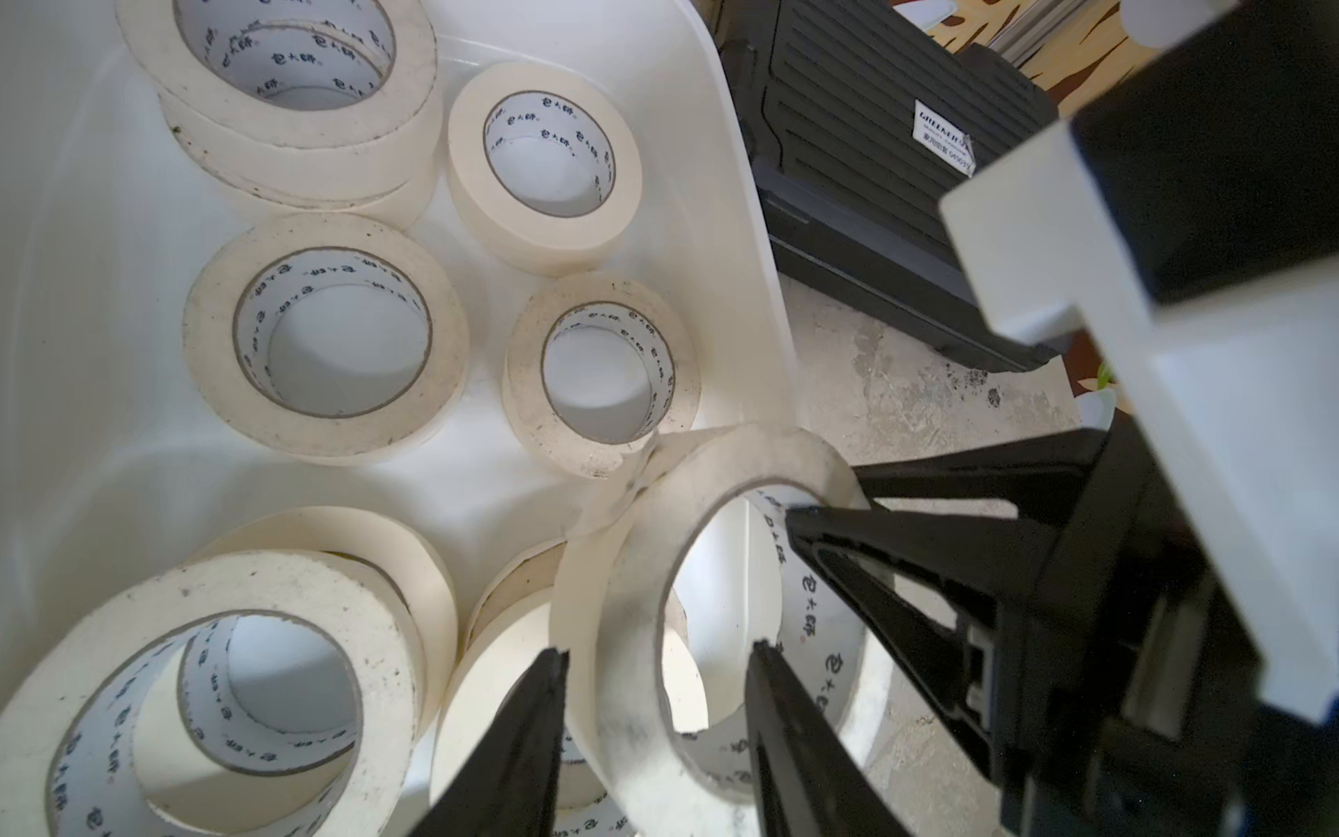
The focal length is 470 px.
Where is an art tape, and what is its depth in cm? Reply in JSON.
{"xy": [593, 300], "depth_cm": 27.6}
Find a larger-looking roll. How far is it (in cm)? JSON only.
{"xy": [681, 782], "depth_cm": 11.3}
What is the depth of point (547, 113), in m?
0.31
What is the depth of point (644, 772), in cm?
11.0
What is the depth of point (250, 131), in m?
0.19
